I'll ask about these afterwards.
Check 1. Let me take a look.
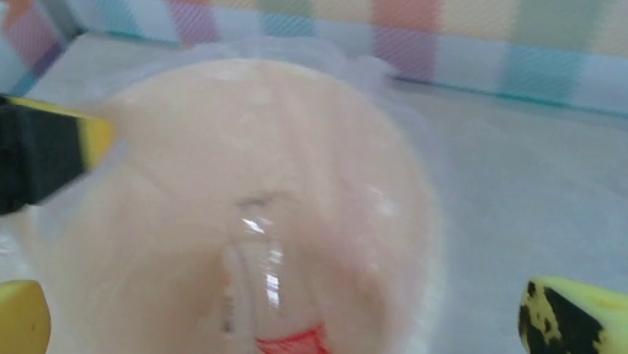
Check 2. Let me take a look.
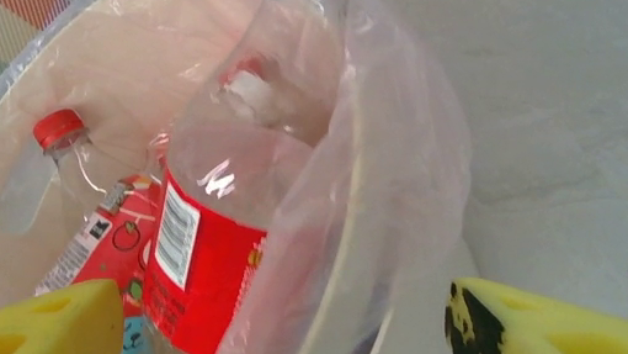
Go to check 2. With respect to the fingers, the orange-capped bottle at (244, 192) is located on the left.
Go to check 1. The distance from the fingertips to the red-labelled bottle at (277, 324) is 34.5 cm.
